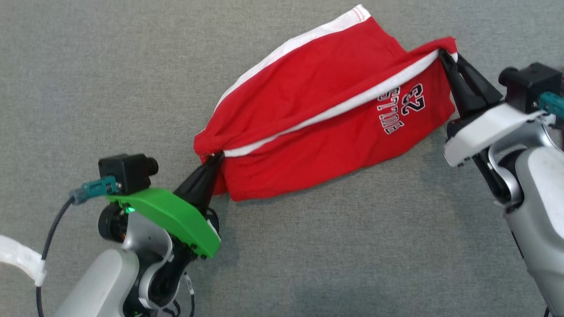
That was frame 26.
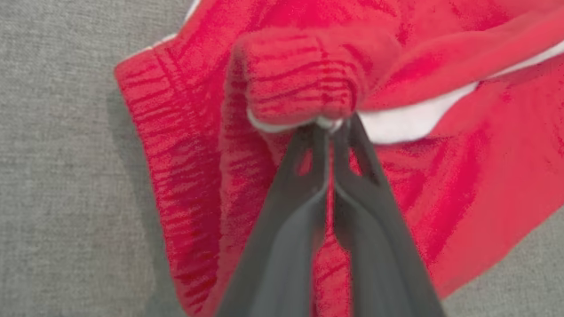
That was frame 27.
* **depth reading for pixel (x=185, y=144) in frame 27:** 15.6 cm
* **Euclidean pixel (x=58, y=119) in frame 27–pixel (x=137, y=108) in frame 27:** 2.5 cm
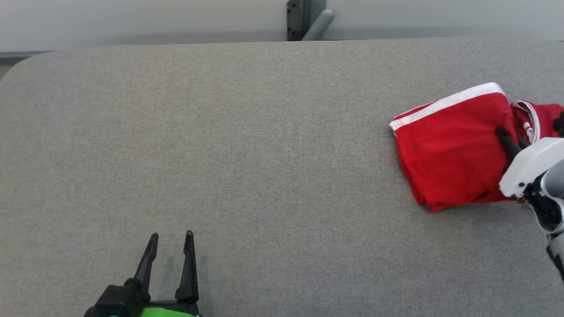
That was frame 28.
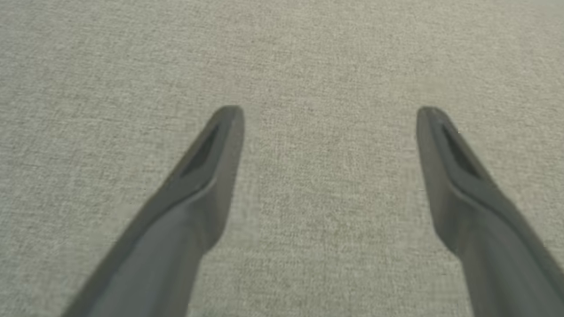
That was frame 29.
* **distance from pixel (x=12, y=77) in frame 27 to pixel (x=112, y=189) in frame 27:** 5.1 cm
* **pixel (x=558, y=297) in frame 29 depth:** 6.1 cm
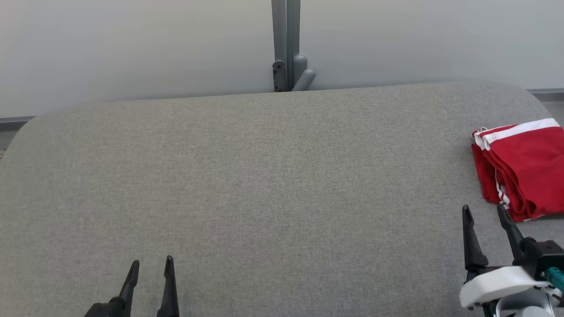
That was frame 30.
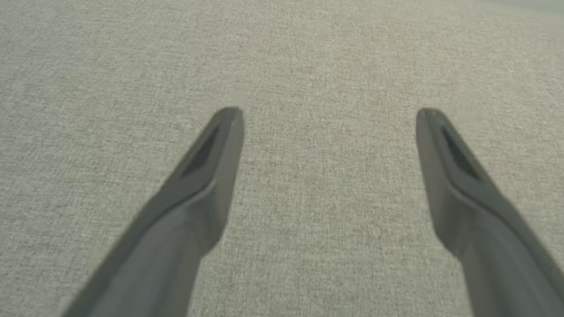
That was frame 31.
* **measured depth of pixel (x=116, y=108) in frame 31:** 25.1 cm
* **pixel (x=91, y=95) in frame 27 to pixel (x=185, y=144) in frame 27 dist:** 3.8 cm
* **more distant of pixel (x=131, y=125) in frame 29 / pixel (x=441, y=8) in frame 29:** Pixel (x=441, y=8) in frame 29
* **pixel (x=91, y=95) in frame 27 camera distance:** 15.6 cm
